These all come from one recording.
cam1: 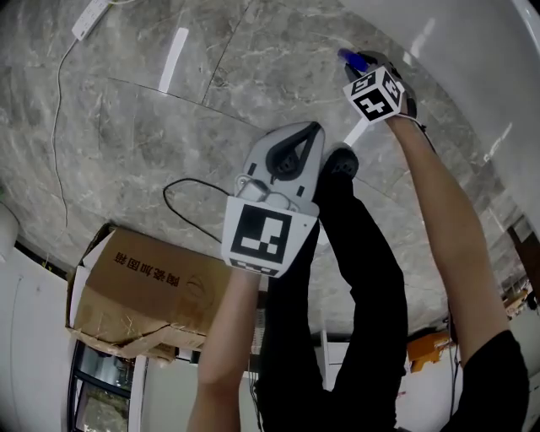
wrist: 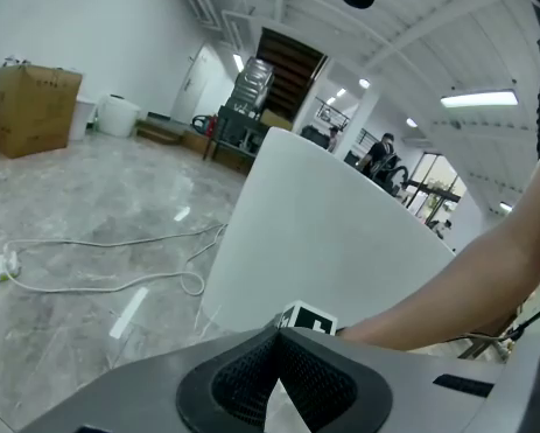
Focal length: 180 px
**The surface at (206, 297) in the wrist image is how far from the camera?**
49.8 cm

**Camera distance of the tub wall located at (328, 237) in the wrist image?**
37.0 cm

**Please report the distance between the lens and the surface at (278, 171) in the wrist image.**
33.9 cm

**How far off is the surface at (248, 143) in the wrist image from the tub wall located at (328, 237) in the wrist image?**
302.0 cm

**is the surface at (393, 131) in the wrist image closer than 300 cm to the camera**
no

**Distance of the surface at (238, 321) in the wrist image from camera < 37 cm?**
no

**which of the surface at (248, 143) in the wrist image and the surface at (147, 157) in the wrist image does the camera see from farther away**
the surface at (248, 143) in the wrist image

